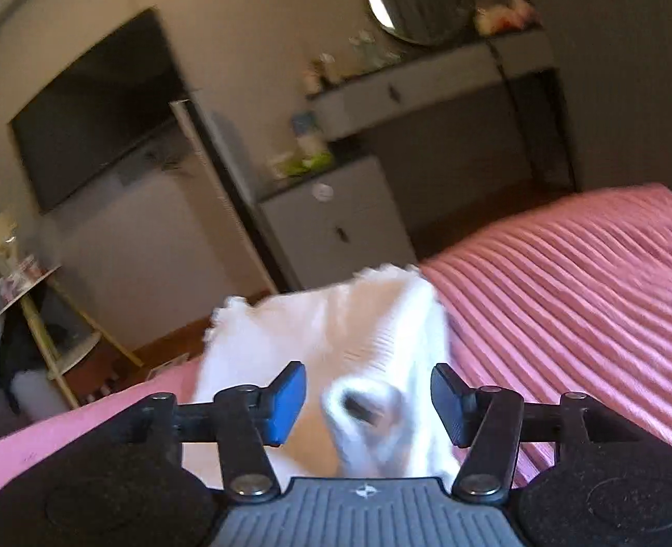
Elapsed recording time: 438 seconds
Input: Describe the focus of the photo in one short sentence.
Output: The image is somewhat soft, with the background looking blurry.
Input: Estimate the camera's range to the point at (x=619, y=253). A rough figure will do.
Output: I'd estimate 250 mm.
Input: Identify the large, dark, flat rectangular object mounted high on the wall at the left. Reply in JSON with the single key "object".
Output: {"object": "television"}
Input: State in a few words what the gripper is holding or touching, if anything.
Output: nothing clearly held; white cloth just beyond the fingers
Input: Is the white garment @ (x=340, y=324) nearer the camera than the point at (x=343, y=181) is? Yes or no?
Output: yes
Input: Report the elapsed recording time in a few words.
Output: 438 seconds
